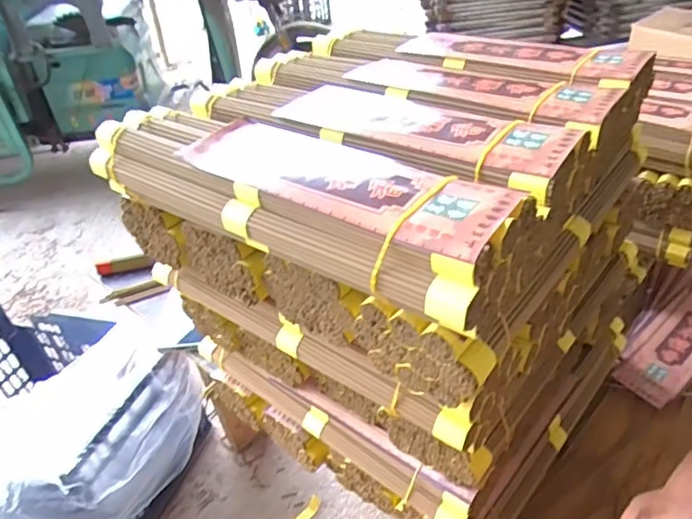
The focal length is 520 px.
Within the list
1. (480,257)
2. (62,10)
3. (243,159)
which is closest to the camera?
(480,257)

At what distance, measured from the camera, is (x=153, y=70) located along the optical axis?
223.7 centimetres

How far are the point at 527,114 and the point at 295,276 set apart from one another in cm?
19.0

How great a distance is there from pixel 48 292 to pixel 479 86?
1.518 meters

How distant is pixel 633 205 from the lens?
0.460m

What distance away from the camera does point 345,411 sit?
0.446 m

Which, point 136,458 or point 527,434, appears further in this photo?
point 136,458

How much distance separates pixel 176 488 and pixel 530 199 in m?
0.986

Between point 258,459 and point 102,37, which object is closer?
point 258,459

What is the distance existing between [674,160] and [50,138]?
79.86 inches

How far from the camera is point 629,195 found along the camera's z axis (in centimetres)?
45.2

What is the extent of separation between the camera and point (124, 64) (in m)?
1.895

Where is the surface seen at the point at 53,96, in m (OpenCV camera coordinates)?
(-1.064, -0.594, 1.943)

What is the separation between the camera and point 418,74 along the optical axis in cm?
42.9

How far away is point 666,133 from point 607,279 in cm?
19.9

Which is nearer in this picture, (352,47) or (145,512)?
(352,47)

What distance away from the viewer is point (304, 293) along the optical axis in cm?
34.3

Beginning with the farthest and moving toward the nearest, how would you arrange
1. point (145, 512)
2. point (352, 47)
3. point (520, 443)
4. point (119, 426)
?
point (145, 512)
point (119, 426)
point (352, 47)
point (520, 443)

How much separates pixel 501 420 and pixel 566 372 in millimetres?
167

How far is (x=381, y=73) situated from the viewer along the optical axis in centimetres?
43.5

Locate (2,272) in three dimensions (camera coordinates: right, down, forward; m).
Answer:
(-1.105, 0.044, 1.721)

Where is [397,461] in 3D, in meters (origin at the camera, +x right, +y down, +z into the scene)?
(0.040, 0.158, 0.410)

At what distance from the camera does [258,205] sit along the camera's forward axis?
31.0 cm
